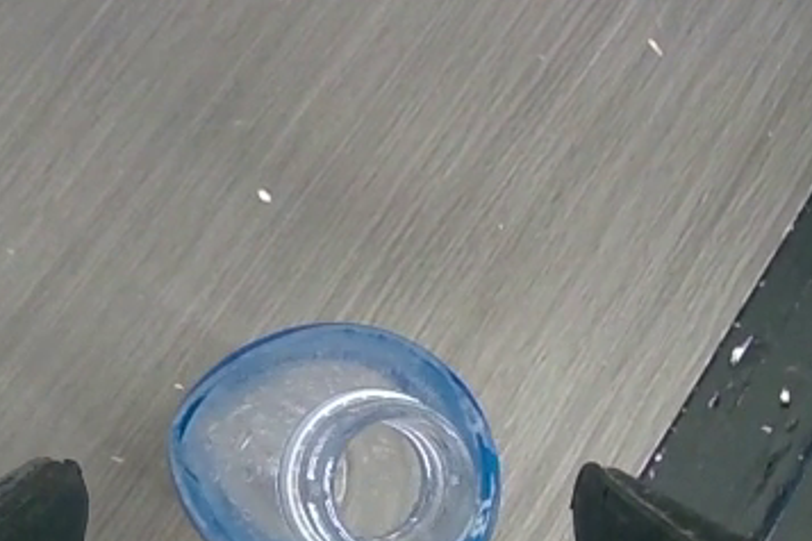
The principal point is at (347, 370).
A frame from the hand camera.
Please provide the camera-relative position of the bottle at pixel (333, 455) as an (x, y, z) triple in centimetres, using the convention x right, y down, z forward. (-0.2, 1.4, 14.7)
